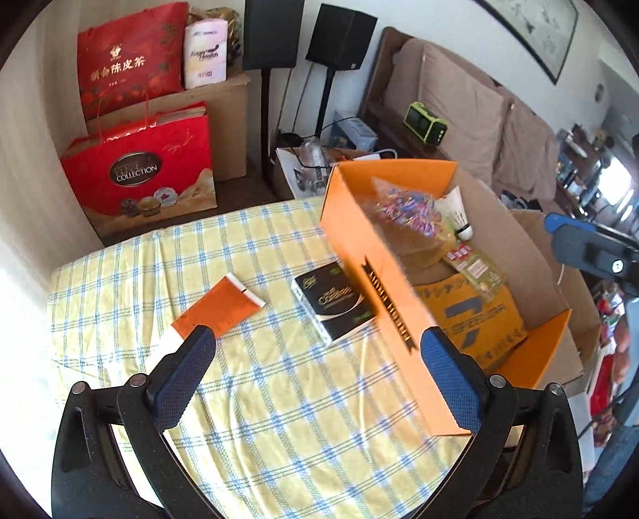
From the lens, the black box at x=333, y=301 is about 22.4 cm away.
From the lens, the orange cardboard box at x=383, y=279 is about 20.8 cm away.
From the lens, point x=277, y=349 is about 21.6 cm away.
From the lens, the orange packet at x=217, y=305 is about 20.9 cm away.
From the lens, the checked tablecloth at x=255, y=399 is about 18.5 cm away.
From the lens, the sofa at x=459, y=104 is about 66.5 cm away.
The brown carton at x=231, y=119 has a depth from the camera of 46.4 cm.
